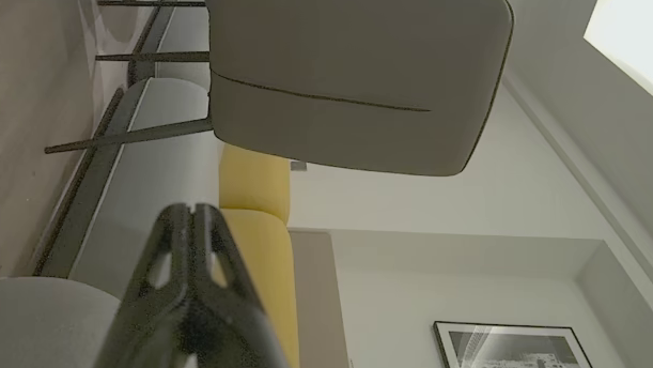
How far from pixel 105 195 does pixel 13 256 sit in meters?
0.296

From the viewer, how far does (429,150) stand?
1.072 metres

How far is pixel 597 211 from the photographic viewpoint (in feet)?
9.205

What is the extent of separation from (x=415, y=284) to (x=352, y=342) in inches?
18.11

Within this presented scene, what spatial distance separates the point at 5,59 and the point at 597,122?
299.6 centimetres

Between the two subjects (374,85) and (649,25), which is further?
(649,25)

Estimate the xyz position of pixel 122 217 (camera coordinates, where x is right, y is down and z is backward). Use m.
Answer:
(-0.474, 0.080, -1.163)

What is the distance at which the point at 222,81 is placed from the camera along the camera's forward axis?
1.040 metres

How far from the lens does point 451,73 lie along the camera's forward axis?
965mm

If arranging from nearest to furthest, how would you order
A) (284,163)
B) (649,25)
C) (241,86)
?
(241,86) < (284,163) < (649,25)

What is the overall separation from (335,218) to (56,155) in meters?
1.562

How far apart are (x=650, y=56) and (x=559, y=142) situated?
611mm

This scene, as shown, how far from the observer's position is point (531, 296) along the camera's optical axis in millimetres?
2636

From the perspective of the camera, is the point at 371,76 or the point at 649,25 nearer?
the point at 371,76

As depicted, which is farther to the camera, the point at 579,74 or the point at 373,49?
the point at 579,74

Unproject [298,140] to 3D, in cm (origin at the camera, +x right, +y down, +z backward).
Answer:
(-5.9, -9.2, -109.6)

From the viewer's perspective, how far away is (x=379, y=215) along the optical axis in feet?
8.535

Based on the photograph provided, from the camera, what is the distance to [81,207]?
1162 millimetres

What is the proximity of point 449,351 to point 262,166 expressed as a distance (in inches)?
42.78

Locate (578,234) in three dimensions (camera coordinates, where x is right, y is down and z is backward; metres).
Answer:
(1.106, 0.219, -2.654)

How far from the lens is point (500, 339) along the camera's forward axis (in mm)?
2417

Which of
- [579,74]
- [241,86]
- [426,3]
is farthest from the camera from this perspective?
[579,74]

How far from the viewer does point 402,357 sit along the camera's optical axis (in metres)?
2.281
